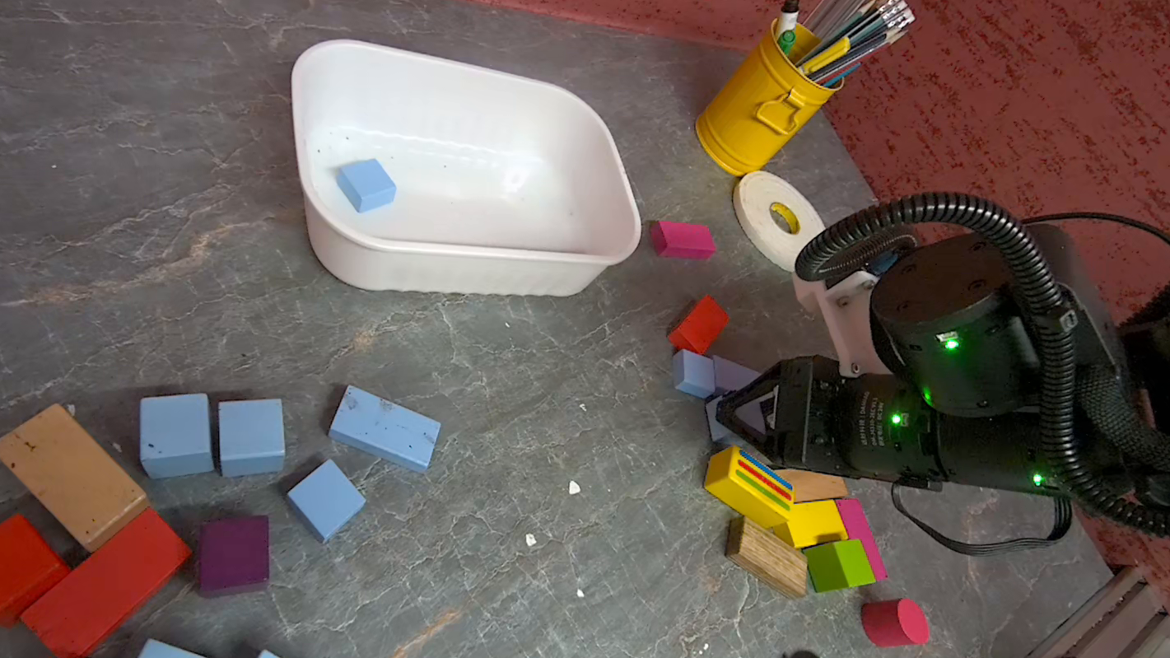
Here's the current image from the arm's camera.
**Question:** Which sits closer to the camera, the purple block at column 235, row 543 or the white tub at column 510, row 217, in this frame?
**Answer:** the purple block

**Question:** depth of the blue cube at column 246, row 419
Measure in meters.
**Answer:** 0.286 m

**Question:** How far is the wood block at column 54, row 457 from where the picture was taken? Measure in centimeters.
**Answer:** 24.7 cm

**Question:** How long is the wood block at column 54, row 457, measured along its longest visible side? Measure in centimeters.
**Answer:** 6.2 cm

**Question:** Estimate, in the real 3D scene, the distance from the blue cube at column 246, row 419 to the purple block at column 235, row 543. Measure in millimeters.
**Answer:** 58 mm

